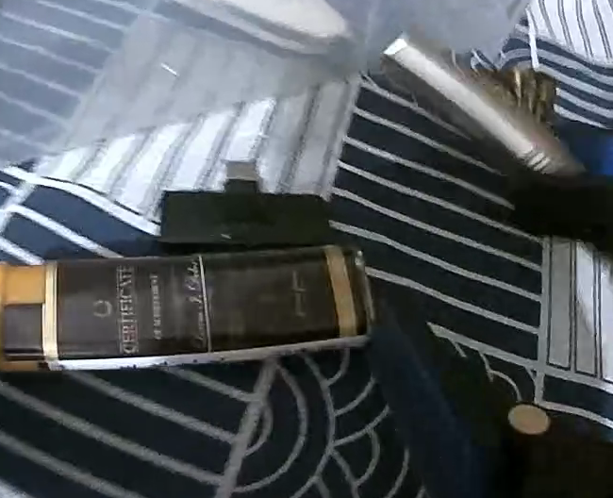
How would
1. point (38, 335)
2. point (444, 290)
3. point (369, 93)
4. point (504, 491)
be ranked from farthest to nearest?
point (369, 93)
point (444, 290)
point (38, 335)
point (504, 491)

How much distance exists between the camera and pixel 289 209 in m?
0.15

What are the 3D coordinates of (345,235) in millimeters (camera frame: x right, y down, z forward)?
(11, -4, 156)

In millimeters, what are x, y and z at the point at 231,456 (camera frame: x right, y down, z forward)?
(-15, 46, 122)

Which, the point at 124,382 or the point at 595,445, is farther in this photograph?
the point at 124,382

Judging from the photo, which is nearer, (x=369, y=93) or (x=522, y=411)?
(x=522, y=411)

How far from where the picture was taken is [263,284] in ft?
0.40

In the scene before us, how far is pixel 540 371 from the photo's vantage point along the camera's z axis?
0.15 m

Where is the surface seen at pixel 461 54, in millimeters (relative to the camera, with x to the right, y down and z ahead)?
(62, -71, 207)

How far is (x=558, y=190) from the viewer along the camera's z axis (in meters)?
0.13

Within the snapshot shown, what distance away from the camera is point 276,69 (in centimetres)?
15.7

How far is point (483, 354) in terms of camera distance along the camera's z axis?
0.15m

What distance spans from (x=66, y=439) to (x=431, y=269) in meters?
0.10

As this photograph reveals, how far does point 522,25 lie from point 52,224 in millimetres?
207

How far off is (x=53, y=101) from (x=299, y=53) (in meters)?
0.07

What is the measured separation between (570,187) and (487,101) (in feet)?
0.10

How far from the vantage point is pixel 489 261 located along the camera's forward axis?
16.5 centimetres

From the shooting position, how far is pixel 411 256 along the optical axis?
0.521 ft

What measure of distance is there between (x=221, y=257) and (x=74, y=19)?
59 mm

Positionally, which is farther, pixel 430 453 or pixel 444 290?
pixel 444 290

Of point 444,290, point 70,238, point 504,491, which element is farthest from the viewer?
point 444,290

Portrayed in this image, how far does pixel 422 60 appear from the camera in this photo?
0.14 metres

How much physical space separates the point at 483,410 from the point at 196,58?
0.339 ft
